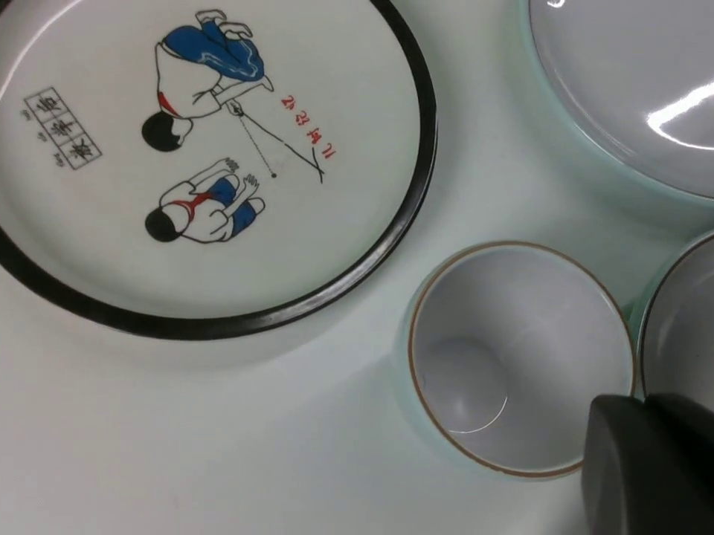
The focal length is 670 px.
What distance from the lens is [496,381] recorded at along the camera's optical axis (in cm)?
27.3

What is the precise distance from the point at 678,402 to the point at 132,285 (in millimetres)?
204

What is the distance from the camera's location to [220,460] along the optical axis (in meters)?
0.252

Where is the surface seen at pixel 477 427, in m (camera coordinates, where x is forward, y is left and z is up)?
(0.267, -0.048, -0.064)

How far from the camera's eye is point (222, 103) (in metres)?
0.289

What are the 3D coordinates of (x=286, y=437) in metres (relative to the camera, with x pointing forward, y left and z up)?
(0.258, 0.027, -0.065)

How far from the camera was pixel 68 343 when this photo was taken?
258 millimetres

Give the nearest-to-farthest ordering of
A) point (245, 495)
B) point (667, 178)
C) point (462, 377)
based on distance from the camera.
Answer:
point (245, 495) < point (462, 377) < point (667, 178)

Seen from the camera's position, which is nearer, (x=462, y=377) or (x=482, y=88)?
(x=462, y=377)

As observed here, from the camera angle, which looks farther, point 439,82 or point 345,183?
point 439,82

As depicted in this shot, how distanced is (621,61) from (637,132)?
40mm

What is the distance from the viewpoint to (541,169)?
30.7 cm

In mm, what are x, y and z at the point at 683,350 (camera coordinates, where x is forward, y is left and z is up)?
(286, -141, -36)

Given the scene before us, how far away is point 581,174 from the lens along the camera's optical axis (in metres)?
0.307

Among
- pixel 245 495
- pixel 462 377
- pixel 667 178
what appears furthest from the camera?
pixel 667 178

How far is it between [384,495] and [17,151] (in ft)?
0.639

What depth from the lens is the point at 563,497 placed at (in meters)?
0.263

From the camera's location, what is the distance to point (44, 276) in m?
0.242

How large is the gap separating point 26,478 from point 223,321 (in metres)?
0.088

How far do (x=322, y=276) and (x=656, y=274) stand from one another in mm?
146

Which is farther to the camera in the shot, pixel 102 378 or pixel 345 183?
pixel 345 183

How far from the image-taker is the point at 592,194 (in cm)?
30.7

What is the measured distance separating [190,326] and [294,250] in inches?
2.12
